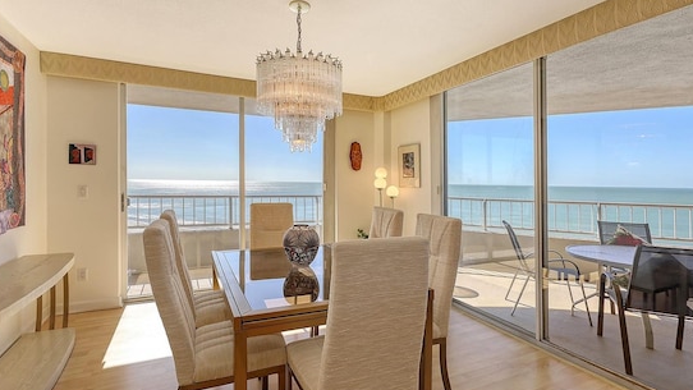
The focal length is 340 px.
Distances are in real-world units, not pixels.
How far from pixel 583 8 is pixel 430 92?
5.18ft

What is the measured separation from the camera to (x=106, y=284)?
3290mm

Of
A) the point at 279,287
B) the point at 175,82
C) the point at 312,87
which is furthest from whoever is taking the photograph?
the point at 175,82

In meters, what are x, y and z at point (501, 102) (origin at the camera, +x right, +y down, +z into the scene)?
(1.46, -0.87, 3.28)

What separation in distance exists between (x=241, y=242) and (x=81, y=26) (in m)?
2.52

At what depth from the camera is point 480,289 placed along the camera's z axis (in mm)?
3602

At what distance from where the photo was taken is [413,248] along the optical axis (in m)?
1.32

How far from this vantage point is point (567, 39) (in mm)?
2450

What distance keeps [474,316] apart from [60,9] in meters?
4.19

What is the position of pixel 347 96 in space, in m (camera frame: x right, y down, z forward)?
(0.00, -1.28, 4.40)

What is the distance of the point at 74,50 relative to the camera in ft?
9.56

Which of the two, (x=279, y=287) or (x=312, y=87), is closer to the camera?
(x=279, y=287)

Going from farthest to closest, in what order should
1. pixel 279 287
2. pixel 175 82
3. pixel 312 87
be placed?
pixel 175 82 → pixel 312 87 → pixel 279 287

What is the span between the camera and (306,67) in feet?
6.99

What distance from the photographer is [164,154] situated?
12.0 feet

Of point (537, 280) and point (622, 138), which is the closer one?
point (622, 138)

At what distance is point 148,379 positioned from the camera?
7.08 feet

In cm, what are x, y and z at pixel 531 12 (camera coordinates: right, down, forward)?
(126, -126, 238)

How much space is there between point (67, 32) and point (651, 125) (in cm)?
428

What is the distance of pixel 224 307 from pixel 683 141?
3.05 metres

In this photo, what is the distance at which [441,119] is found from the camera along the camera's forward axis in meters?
3.94

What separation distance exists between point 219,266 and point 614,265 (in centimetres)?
267

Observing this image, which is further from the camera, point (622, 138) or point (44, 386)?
point (622, 138)
